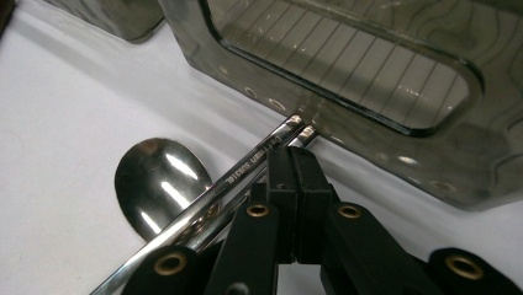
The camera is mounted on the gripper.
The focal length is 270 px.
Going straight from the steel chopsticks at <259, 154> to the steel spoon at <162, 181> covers 39 millimetres.
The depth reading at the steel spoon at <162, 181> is 102 millimetres.
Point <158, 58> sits 149 millimetres from the camera.
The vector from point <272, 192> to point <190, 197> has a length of 41 millimetres.
